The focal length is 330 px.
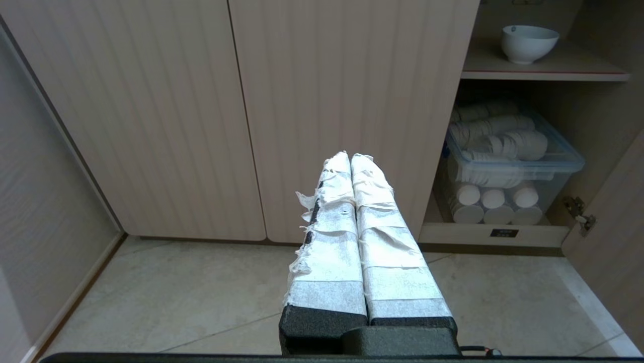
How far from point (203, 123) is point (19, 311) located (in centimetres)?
56.7

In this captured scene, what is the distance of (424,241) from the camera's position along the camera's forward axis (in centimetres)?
93.7

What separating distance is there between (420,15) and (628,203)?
615mm

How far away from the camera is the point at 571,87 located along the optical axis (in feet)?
2.889

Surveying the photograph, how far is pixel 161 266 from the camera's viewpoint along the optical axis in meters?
0.938

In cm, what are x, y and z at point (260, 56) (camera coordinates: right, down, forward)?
(-11.3, -24.2, 61.0)

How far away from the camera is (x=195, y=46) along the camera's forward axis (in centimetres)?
60.2

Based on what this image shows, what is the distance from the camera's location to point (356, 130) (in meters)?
0.699

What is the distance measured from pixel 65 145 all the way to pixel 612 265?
1.330 meters

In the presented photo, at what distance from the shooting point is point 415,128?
0.690 m

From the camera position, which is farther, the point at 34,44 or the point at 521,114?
the point at 521,114

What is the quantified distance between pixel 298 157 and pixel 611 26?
79.8cm

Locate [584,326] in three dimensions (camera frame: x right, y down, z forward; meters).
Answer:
(0.641, 0.342, 0.789)

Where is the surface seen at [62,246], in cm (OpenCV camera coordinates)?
(-64.1, 14.8, 80.5)

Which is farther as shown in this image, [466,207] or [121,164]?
[466,207]

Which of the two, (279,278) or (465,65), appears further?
(279,278)

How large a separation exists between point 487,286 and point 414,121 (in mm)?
521

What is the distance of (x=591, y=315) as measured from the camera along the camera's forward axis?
809 millimetres

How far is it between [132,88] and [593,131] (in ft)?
3.506

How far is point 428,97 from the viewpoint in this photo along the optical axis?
644mm

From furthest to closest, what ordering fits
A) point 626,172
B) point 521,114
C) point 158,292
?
point 521,114
point 158,292
point 626,172

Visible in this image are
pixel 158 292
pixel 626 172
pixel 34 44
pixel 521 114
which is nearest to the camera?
pixel 34 44

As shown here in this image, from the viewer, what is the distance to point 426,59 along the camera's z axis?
597 mm
